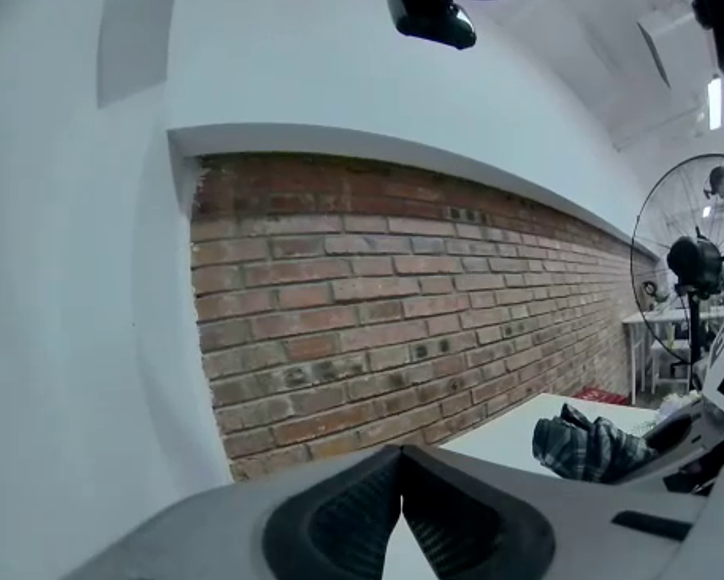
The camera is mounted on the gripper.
How far away from the viewer does the spot at (270, 190) sit?
22.8in

Find the depth of the spot at (525, 436).
12.2in

What's the z-distance of the spot at (615, 327) from the camera?
44.4in

Along the viewing direction, how far away is the spot at (276, 271)?
21.4in

So how far away from us is the spot at (414, 396) in this picture?
22.6in

Tell me how far into the scene the spot at (496, 427) sits, measured from the camera.
14.7in

Give the 3D distance separating the spot at (525, 436) and the spot at (496, 427).
2.7in

